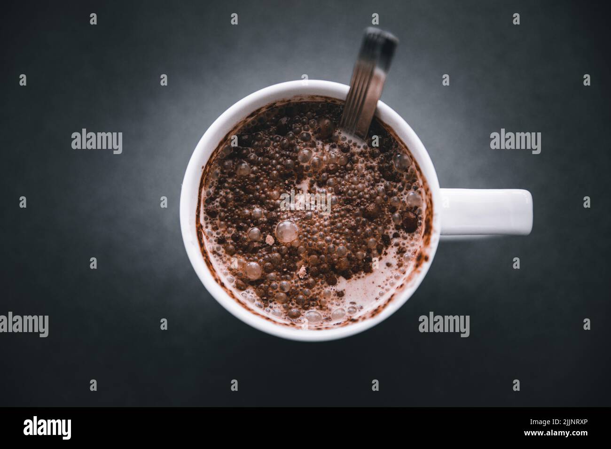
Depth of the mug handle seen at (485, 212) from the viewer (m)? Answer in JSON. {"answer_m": 0.202}
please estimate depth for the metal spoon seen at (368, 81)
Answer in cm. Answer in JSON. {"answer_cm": 19.0}
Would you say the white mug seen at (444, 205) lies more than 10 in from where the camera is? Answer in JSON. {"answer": false}
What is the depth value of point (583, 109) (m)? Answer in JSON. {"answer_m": 0.270}
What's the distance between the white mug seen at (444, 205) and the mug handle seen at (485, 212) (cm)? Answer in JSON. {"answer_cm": 1.4}
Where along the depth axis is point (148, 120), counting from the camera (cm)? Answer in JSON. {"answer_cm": 26.3}
